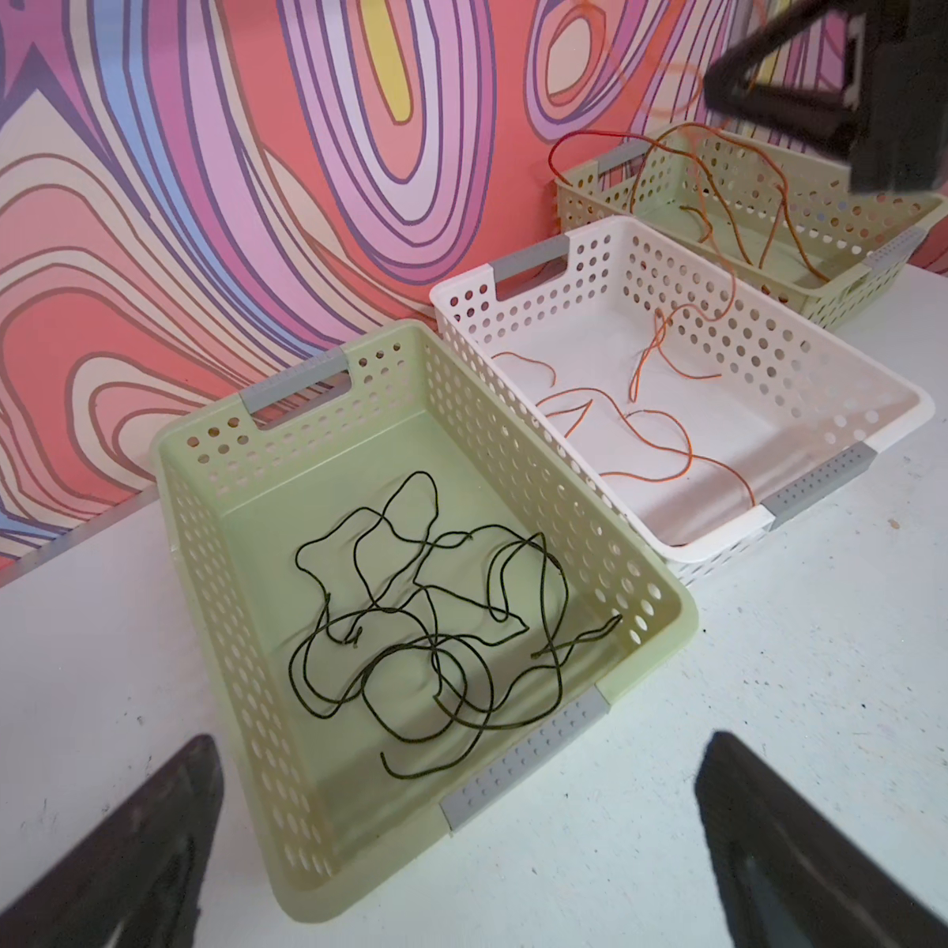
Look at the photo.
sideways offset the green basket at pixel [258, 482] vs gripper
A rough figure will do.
15 cm left
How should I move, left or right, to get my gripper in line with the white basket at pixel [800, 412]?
right
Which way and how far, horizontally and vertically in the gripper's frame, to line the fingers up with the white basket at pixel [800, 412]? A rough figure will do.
26 cm right, then 6 cm down
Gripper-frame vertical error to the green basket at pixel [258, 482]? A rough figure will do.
11 cm down
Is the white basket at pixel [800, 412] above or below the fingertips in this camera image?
above
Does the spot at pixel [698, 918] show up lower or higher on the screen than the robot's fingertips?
lower
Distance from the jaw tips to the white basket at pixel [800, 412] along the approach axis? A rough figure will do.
31 cm
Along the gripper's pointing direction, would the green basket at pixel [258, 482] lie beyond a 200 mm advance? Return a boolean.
true
